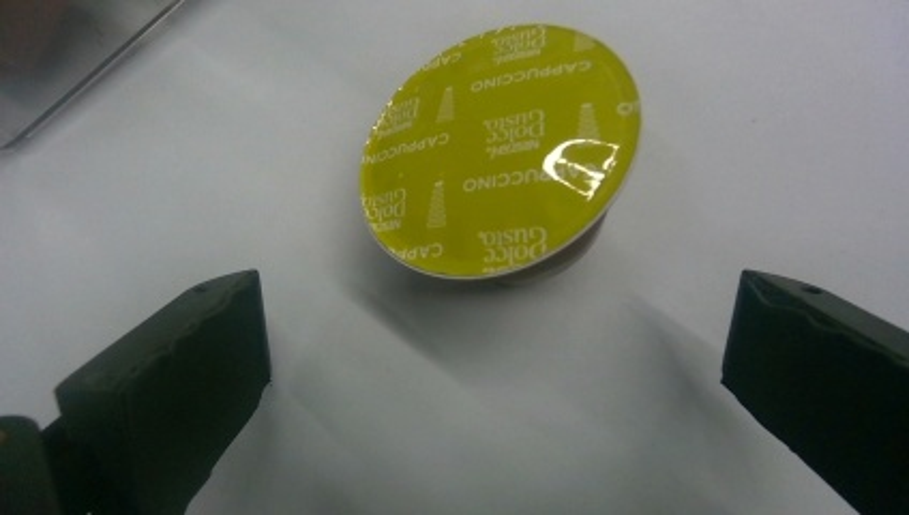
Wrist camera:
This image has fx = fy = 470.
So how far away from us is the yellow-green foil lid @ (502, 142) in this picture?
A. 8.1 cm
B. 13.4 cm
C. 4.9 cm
A
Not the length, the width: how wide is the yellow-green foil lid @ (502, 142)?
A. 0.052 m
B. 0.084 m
A
